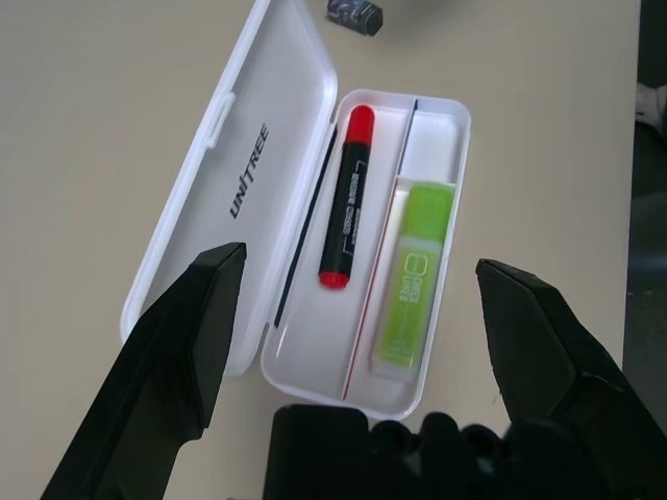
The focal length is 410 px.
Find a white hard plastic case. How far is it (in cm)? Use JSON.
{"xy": [253, 166], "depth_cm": 21.5}
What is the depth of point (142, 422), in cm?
7.0
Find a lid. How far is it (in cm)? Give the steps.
Location: (429, 200)
Edges: (407, 207), (450, 215)
Span in pixels = √((450 − 407)² + (215 − 207)²) = 44 px
Real span ≈ 2.5 cm
Distance from the camera = focal length × real span / span in pixels = 410 × 2.5 / 44 = 23.3 cm
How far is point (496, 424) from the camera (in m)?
0.202
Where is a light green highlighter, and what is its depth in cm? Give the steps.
Location: (409, 301)
Edges: (391, 378), (435, 183)
Span in pixels = √((435 − 391)² + (378 − 183)²) = 200 px
Real span ≈ 11.5 cm
Distance from the camera = focal length × real span / span in pixels = 410 × 11.5 / 200 = 23.6 cm
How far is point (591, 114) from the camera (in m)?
0.257
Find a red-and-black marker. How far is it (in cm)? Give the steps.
Location: (346, 210)
Edges: (335, 195), (361, 200)
Span in pixels = √((361 − 335)² + (200 − 195)²) = 26 px
Real span ≈ 1.6 cm
Distance from the camera = focal length × real span / span in pixels = 410 × 1.6 / 26 = 25.2 cm
